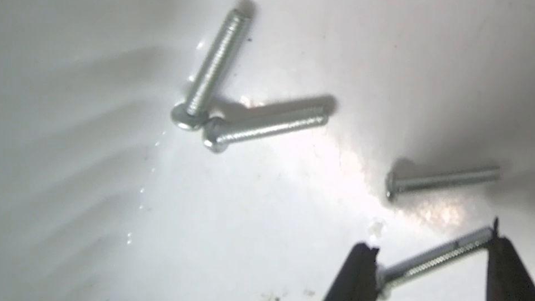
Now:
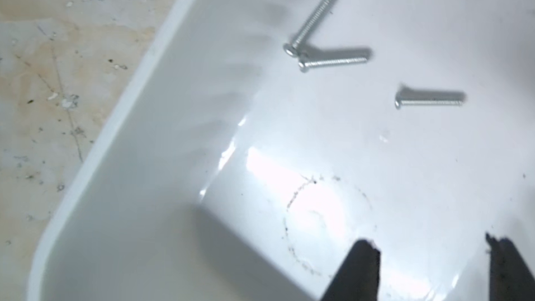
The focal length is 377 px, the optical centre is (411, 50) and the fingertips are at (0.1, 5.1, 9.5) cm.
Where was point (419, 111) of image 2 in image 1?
[428, 195]
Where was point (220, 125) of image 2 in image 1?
[105, 242]
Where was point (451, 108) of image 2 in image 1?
[483, 185]
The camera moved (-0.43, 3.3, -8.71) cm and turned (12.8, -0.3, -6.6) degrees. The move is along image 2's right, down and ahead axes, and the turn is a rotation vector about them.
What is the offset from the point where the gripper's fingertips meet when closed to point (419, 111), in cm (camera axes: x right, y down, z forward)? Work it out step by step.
In image 1: (428, 195)
Lens distortion: small
With the camera's turn undone = (428, 195) rotated by (-12.8, 0.3, 6.6) degrees = (408, 304)
Disparity in y = 304 - 111 = 193 px
Pixels from centre = 304 - 50 = 254 px
Depth = (focal length × move down - pixels from centre × move ahead) / disparity = (377 × 3.3 - 254 × (-8.71)) / 193 = (1244.1 - (-2212.34)) / 193 = 3456.44 / 193 = 17.9 cm
Right of the camera ≈ 0.4 cm
Down from the camera ≈ 2.7 cm
From the fingertips = (right, down, depth) - fingertips = (0.4, 2.7, 17.9) - (0.1, 5.1, 9.5) = (0.3, -2.4, 8.4) cm
Between the fingers? no
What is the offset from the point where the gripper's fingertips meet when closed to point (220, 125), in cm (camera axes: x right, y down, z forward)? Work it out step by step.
In image 1: (105, 242)
Lens distortion: small
With the camera's turn undone = (105, 242) rotated by (-12.8, 0.3, 6.6) degrees = (36, 318)
Disparity in y = 318 - 125 = 193 px
Pixels from centre = 318 - 50 = 268 px
Depth = (focal length × move down - pixels from centre × move ahead) / disparity = (377 × 3.3 - 268 × (-8.71)) / 193 = (1244.1 - (-2334.28)) / 193 = 3578.38 / 193 = 18.5 cm
Right of the camera ≈ -9.4 cm
Down from the camera ≈ 3.4 cm
From the fingertips = (right, down, depth) - fingertips = (-9.4, 3.4, 18.5) - (0.1, 5.1, 9.5) = (-9.5, -1.7, 9.0) cm
Between the fingers? no
